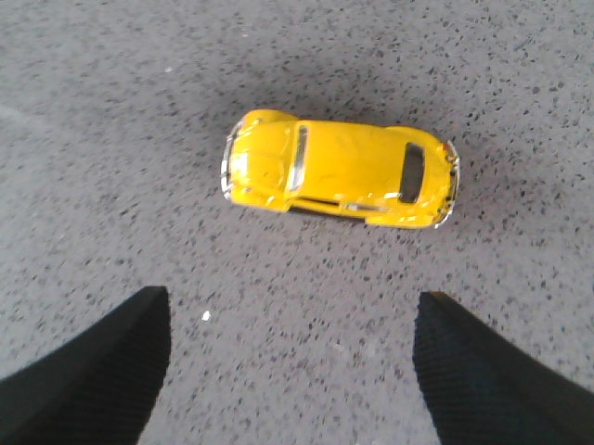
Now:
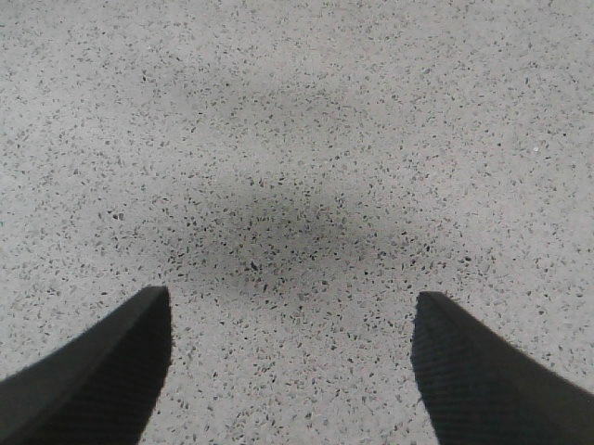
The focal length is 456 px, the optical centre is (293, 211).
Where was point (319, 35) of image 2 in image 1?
[299, 274]
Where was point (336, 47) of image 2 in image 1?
[321, 293]
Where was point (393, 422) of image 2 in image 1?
out of view
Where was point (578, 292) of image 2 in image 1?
out of view
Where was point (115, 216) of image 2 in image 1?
out of view
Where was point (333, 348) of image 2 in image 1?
out of view
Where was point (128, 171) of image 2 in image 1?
out of view
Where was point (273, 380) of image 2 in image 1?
out of view
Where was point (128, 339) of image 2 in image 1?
on the gripper
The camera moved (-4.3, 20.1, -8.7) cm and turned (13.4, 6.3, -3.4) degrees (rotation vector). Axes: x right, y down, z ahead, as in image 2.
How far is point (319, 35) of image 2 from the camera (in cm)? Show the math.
Same point in image 1: (299, 274)
Lens distortion: small
Corrected for the turn = (299, 274) rotated by (-13.4, -6.3, 3.4) degrees = (240, 388)
Shift in y = 388 - 35 = 353 px
Pixels from centre = 388 - 211 = 177 px
Depth = (focal length * move down - pixels from centre * move ahead) / shift = (456 * 20.1 - 177 * (-8.7)) / 353 = (9165.6 - (-1539.9)) / 353 = 10705.5 / 353 = 30.3 cm
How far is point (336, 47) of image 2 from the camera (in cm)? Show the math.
Same point in image 1: (321, 293)
Lens distortion: small
Corrected for the turn = (321, 293) rotated by (-13.4, -6.3, 3.4) degrees = (262, 410)
Shift in y = 410 - 47 = 363 px
Pixels from centre = 410 - 211 = 199 px
Depth = (focal length * move down - pixels from centre * move ahead) / shift = (456 * 20.1 - 199 * (-8.7)) / 363 = (9165.6 - (-1731.3)) / 363 = 10896.9 / 363 = 30.0 cm
